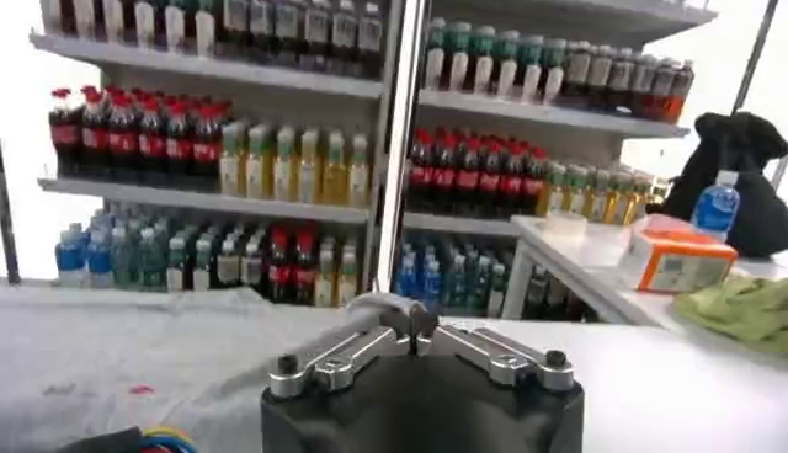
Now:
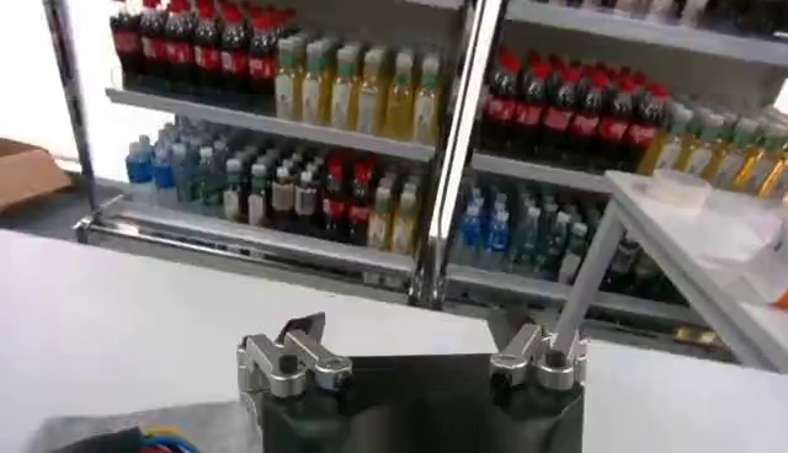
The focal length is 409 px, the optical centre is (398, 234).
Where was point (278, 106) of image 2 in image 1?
[223, 184]
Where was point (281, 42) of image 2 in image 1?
[224, 128]
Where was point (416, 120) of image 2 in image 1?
[351, 188]
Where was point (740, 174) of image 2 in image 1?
[607, 212]
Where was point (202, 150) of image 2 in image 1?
[143, 232]
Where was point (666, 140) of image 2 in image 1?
[551, 190]
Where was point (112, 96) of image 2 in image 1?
[45, 186]
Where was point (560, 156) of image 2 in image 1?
[474, 209]
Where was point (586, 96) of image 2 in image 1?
[487, 160]
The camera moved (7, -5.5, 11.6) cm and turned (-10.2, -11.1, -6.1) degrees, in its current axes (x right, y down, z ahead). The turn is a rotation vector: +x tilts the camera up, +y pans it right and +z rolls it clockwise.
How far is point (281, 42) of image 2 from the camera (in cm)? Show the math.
Same point in image 1: (224, 128)
Lens distortion: small
With the camera's turn undone = (224, 128) rotated by (10.2, 11.1, 6.1) degrees = (319, 40)
Shift in x = 319 - 281 = 38 px
Pixels from centre = 319 - 398 = -79 px
Depth = (focal length * move right - pixels from centre * move ahead) / shift = (409 * 7 - (-79) * 11.6) / 38 = (2863 - (-916.4)) / 38 = 3779.4 / 38 = 99.5 cm
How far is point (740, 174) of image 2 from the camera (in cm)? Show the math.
Same point in image 1: (607, 212)
Lens distortion: small
With the camera's turn undone = (607, 212) rotated by (10.2, 11.1, 6.1) degrees = (732, 160)
Shift in y = 160 - 174 = -14 px
Pixels from centre = 160 - 234 = -74 px
Depth = (focal length * move down - pixels from centre * move ahead) / shift = (409 * (-5.5) - (-74) * 11.6) / (-14) = (-2249.5 - (-858.4)) / (-14) = -1391.1 / (-14) = 99.4 cm
